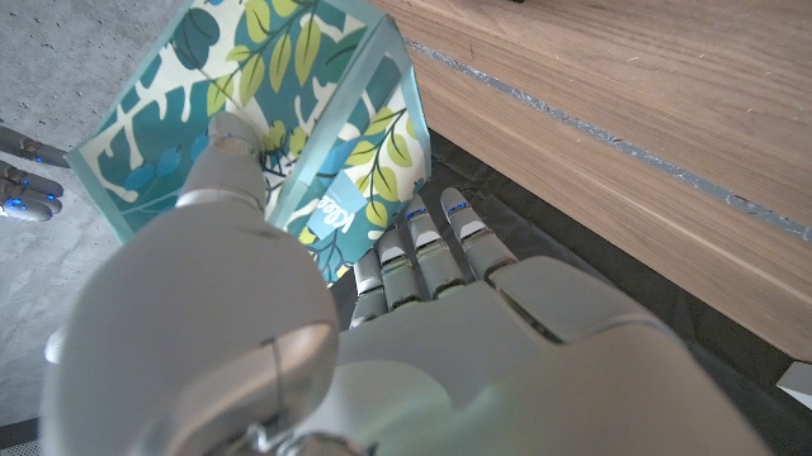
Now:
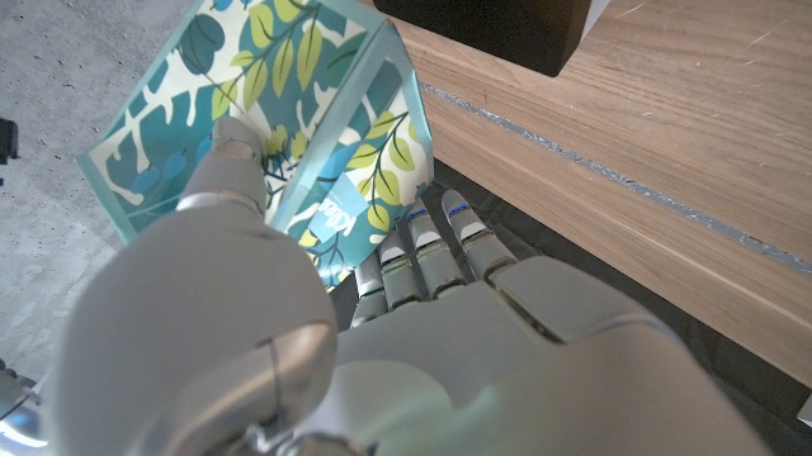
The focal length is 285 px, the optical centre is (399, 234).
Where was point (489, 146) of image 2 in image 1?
[478, 109]
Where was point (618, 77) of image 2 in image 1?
[602, 17]
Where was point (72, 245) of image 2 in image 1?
[64, 213]
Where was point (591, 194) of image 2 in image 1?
[580, 157]
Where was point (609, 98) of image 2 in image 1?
[594, 43]
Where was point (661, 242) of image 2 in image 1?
[649, 207]
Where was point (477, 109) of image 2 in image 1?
[465, 67]
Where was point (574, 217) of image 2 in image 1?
[563, 184]
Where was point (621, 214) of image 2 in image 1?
[609, 178]
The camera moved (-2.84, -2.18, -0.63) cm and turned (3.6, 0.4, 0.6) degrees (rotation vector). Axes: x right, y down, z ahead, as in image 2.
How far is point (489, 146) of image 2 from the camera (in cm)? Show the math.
Same point in image 1: (478, 109)
Lens distortion: small, but non-square pixels can throw off triangulation
Depth by eye ≈ 48.7 cm
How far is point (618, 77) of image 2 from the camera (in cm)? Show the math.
Same point in image 1: (602, 17)
Lens distortion: small, but non-square pixels can throw off triangulation
Depth by eye ≈ 23.8 cm
